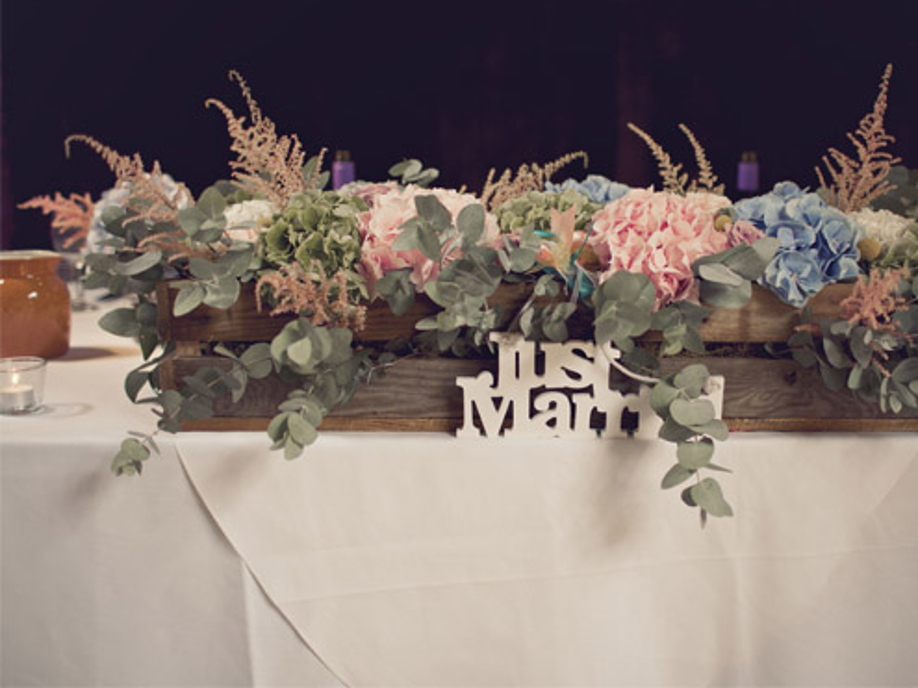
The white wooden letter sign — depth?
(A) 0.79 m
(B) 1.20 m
B
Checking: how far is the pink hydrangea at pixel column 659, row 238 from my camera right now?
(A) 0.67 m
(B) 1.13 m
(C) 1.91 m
B
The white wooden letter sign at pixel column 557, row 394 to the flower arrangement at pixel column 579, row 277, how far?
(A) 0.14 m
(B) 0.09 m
A
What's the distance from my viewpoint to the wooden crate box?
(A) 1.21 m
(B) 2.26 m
A
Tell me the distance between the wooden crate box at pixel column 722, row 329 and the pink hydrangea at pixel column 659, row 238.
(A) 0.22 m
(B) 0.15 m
B
